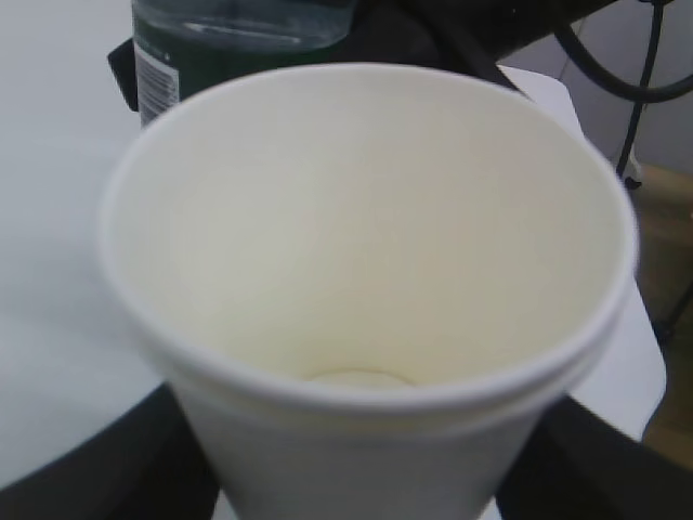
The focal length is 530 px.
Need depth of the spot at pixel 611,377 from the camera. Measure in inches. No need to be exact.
9
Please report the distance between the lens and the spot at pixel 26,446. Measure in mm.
167
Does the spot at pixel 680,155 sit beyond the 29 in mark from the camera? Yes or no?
yes
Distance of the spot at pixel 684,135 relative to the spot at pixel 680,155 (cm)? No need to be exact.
7
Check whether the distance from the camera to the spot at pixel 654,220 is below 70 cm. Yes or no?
no
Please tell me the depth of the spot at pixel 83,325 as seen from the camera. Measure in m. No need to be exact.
0.21
